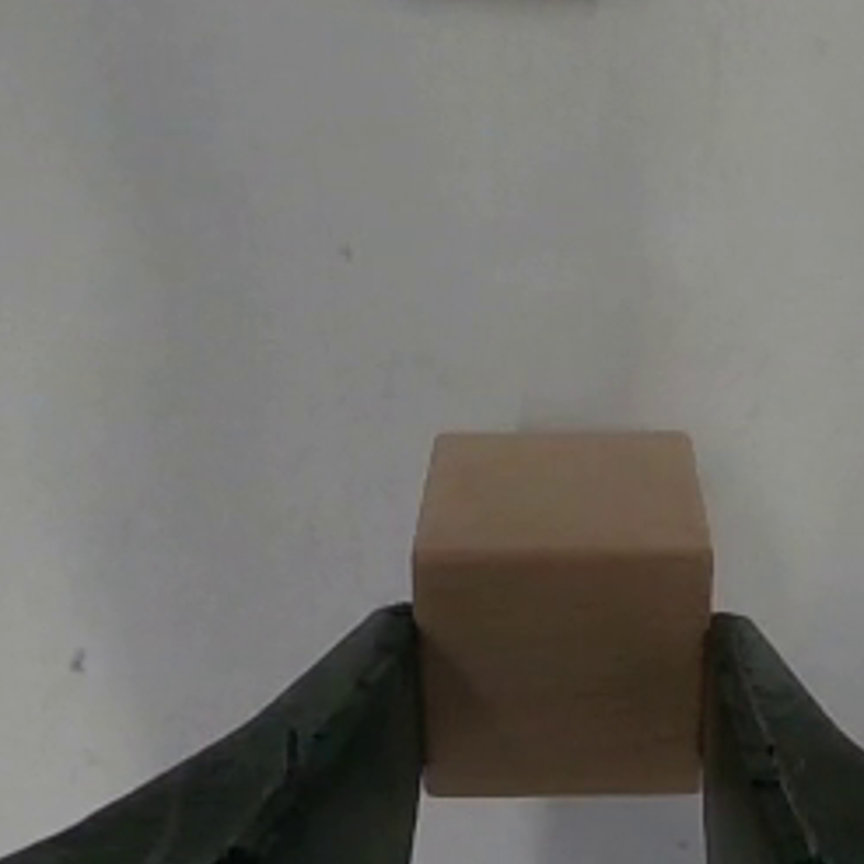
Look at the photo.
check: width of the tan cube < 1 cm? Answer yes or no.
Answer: no
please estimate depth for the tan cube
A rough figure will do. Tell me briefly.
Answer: Roughly 14 cm from the viewpoint.
